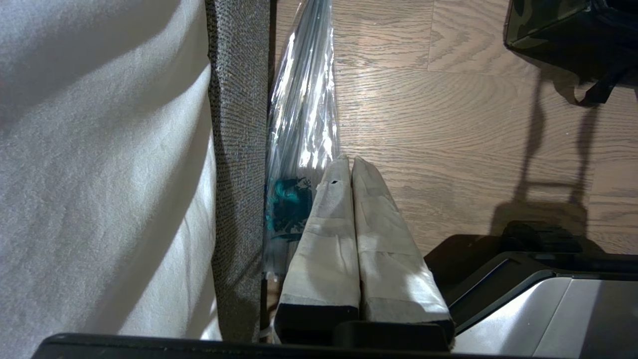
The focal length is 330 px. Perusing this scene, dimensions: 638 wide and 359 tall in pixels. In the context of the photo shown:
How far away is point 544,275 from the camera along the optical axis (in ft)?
1.166

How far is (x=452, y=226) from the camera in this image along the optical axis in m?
0.585

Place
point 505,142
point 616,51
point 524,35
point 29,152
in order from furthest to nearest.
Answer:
point 505,142
point 524,35
point 616,51
point 29,152

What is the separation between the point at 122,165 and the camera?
15.5cm

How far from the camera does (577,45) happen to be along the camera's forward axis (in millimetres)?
450

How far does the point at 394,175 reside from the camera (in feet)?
1.889

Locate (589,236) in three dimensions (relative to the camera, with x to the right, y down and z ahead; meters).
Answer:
(0.494, 0.094, 0.579)

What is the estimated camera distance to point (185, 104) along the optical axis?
205 millimetres

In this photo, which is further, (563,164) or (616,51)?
(563,164)

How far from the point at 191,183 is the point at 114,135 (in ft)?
0.234

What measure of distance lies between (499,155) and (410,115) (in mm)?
173

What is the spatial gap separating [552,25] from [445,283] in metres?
0.443

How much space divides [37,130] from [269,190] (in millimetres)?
393

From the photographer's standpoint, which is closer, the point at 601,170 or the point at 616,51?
the point at 616,51

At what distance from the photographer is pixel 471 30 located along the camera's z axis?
1.775 feet

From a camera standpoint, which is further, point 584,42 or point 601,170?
point 601,170

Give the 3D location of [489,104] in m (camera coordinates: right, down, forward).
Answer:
(0.298, -0.137, 0.555)

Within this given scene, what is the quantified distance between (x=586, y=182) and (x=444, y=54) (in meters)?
0.339

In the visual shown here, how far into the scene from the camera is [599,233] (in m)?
0.578

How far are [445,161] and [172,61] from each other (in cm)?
49.4

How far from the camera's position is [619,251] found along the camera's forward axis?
581 mm

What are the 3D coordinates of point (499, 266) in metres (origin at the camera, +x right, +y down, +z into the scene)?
(0.230, 0.104, 0.406)

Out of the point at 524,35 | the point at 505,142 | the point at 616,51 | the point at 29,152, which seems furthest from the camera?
the point at 505,142
